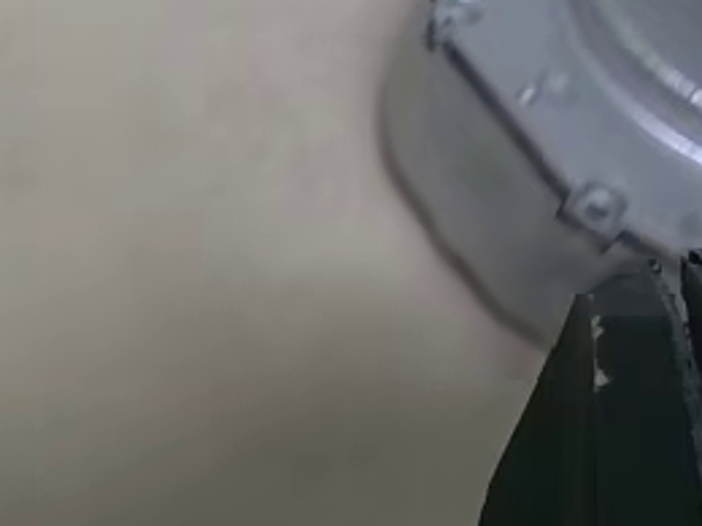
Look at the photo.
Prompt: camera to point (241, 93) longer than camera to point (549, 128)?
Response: yes

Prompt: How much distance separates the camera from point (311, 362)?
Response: About 0.137m.

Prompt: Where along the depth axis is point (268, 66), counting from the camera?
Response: Its depth is about 0.159m.

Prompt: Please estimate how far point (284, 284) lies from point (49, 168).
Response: 0.033m

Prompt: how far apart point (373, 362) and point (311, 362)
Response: Close to 0.008m.

